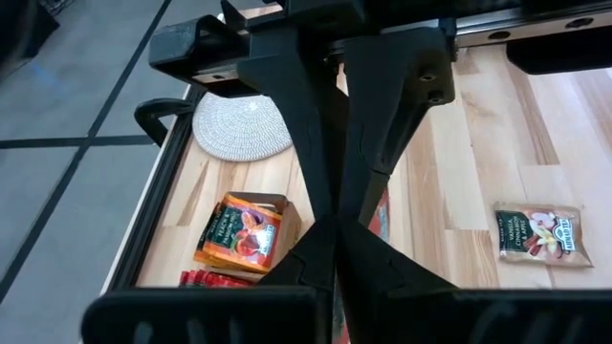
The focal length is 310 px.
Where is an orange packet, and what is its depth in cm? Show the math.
Location: (236, 243)
Endpoints: (207, 226), (274, 244)
Apparent size = sqrt((274 - 207)^2 + (244 - 226)^2) = 69 px
Physical size: about 7.1 cm
Depth = focal length * physical size / apparent size = 310 * 7.1 / 69 = 31.9 cm
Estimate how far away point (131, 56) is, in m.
2.31
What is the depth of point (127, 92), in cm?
207.5
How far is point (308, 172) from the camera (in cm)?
11.7
